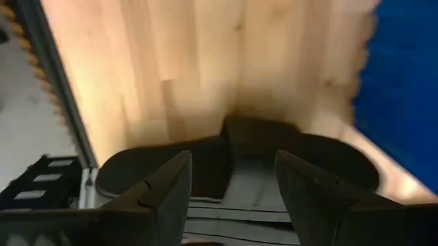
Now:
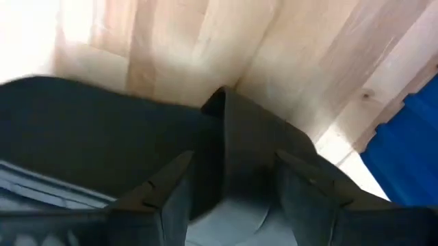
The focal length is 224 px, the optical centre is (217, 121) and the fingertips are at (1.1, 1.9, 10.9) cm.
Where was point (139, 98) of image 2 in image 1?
[178, 143]
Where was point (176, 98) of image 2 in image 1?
[201, 134]
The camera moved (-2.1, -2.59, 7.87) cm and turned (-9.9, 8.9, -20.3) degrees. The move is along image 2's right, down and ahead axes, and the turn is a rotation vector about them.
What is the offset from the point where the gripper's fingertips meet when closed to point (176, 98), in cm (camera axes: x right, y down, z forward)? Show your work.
In image 1: (201, 134)
Lens distortion: small
Corrected for the turn = (201, 134) rotated by (9.9, -8.9, 20.3) degrees = (169, 83)
Disparity in y = 83 - 98 = -15 px
Pixels from centre = 83 - 121 = -38 px
Depth = (focal length * move down - pixels from centre * move ahead) / disparity = (224 * (-2.59) - (-38) * 7.87) / (-15) = (-580.16 - (-299.06)) / (-15) = -281.1 / (-15) = 18.7 cm
Right of the camera = (x - centre x) * depth / focal length = (176 - 217) * 18.7 / 224 = -3.4 cm
Down from the camera = (y - centre y) * depth / focal length = (98 - 121) * 18.7 / 224 = -1.9 cm
From the fingertips = (right, down, depth) - fingertips = (-3.4, -1.9, 18.7) - (1.1, 1.9, 10.9) = (-4.5, -3.8, 7.8) cm
Would the fingertips close on that exact spot? no
